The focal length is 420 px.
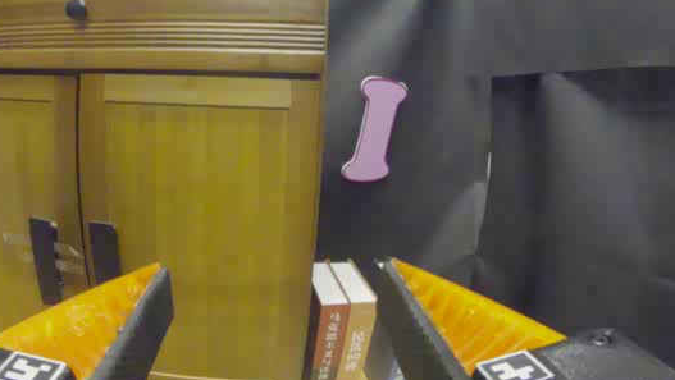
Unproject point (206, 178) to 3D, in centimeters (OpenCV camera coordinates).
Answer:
(-14.0, -1.1, 42.5)

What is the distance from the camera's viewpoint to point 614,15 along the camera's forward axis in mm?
582

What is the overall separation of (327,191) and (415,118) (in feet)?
1.07

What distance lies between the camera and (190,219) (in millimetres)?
435

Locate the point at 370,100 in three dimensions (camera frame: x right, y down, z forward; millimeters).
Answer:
(89, -257, 1020)

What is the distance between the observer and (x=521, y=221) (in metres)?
0.97

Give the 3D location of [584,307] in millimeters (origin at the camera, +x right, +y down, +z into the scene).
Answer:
(516, 302, 708)

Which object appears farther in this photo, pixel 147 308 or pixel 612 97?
pixel 612 97

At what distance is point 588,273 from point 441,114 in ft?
2.06

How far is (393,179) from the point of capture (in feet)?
3.63

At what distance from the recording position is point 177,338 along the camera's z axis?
1.591ft

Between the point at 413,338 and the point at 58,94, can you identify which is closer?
the point at 413,338

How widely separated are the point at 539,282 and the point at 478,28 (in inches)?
30.53

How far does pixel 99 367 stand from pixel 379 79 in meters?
1.01

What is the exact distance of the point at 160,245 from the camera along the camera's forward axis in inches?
17.23

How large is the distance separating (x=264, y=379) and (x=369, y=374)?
0.729 ft

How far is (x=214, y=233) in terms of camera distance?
44.5 cm

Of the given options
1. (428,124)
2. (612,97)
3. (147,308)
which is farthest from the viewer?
(428,124)

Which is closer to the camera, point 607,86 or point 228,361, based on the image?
point 228,361

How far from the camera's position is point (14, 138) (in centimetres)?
36.6

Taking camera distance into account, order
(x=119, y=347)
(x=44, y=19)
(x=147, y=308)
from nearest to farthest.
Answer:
(x=119, y=347) < (x=147, y=308) < (x=44, y=19)

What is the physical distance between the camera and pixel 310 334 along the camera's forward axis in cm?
56.1

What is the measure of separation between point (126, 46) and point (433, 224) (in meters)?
0.99
